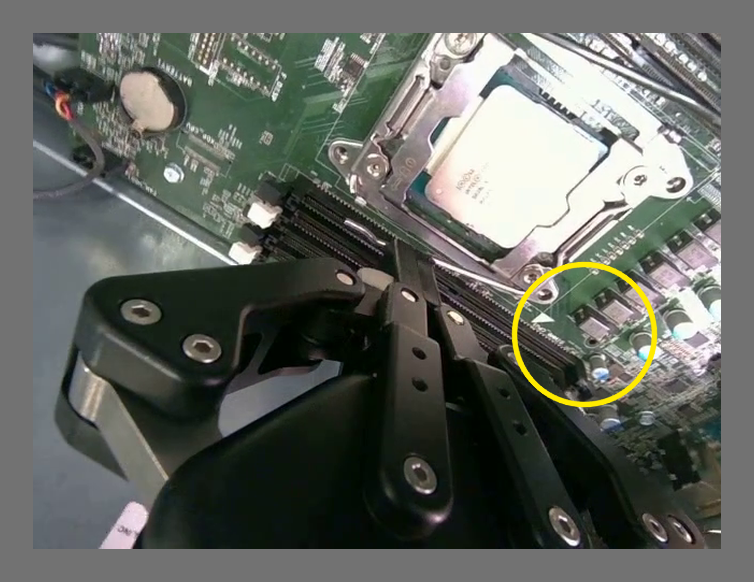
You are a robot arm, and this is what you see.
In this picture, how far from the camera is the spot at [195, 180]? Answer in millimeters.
169
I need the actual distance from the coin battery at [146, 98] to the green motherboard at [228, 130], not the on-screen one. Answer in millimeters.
29
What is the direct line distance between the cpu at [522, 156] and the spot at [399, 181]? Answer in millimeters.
41
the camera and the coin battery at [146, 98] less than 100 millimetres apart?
No.
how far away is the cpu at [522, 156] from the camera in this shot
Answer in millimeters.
132
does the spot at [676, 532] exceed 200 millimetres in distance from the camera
No.
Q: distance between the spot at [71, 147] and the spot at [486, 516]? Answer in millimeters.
196
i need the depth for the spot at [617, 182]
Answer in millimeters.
133
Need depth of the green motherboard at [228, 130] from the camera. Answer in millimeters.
155
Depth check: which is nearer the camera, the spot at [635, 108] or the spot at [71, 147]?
spot at [635, 108]
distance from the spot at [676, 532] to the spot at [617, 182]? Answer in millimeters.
97
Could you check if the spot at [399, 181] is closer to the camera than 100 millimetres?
No.
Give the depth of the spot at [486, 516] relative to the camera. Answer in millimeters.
71
